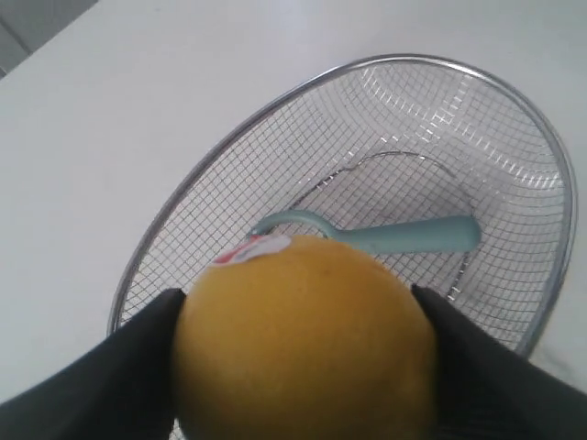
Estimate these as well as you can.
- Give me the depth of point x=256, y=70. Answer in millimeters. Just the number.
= 418
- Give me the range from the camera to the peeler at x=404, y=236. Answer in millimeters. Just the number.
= 308
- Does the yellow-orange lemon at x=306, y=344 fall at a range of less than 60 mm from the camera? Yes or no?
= no
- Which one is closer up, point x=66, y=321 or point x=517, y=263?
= point x=517, y=263
